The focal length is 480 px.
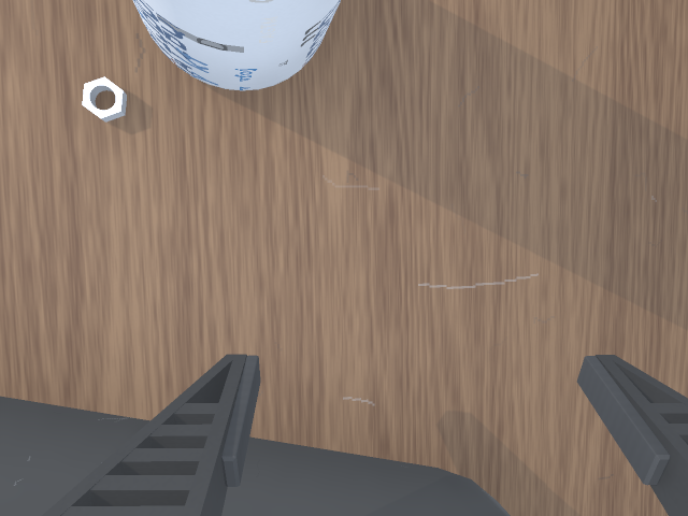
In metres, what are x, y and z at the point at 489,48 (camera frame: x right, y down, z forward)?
(0.047, -0.068, 0.155)

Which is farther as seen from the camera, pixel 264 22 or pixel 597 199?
pixel 597 199

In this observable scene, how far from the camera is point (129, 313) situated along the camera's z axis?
5.42 inches

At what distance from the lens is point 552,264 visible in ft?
0.546

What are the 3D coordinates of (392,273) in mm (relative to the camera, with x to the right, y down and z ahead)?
(16, 5, 154)

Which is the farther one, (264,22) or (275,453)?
(275,453)

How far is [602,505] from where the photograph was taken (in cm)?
17.9

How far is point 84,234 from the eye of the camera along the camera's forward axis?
13.4 centimetres

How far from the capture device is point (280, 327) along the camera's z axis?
0.148 m

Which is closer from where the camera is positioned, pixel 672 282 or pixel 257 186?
pixel 257 186

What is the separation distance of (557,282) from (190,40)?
137 mm

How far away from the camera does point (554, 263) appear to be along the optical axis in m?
0.167

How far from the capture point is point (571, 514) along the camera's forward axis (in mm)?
176

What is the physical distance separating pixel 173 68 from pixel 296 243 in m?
0.061

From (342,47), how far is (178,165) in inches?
2.38

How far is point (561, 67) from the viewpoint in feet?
0.529

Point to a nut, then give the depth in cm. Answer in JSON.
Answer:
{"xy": [100, 87], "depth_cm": 12.9}

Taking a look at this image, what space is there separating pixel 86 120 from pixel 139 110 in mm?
14
